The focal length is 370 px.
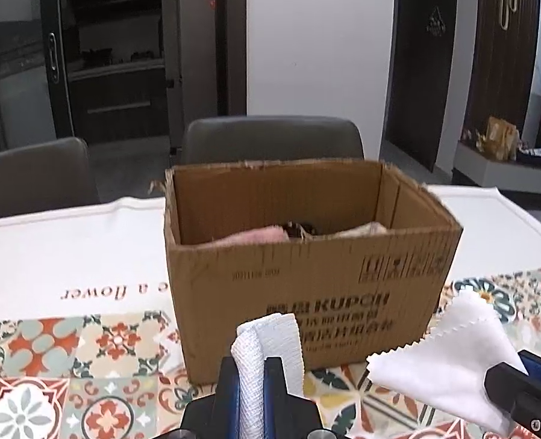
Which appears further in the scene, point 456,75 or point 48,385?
point 456,75

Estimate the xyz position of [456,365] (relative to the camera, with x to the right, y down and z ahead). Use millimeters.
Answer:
(88, 65, 148)

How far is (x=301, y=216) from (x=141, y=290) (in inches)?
8.24

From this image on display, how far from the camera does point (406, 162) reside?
10.162ft

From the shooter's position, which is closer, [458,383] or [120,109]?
[458,383]

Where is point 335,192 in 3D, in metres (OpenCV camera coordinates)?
(0.071, -0.030, 0.400)

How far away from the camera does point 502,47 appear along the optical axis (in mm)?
2136

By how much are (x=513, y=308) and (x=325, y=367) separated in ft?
0.956

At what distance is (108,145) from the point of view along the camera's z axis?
3.171 metres

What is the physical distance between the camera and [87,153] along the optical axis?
2.114 ft

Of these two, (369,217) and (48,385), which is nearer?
(48,385)

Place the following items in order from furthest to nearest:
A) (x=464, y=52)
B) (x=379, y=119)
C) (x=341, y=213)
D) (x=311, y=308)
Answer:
(x=464, y=52)
(x=379, y=119)
(x=341, y=213)
(x=311, y=308)

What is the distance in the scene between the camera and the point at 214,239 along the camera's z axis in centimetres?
39.3

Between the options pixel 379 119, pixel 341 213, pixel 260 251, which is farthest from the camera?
pixel 379 119

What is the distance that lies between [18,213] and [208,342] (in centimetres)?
57.9

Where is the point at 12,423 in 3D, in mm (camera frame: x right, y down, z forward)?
(-239, 180, 242)

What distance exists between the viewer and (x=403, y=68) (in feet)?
10.597

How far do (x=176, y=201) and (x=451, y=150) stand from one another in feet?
9.143

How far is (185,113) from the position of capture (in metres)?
1.604

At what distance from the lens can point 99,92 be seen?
116.74 inches

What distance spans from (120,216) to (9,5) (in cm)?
130.6

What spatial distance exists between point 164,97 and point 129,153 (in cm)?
59.3

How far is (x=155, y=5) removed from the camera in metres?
2.928
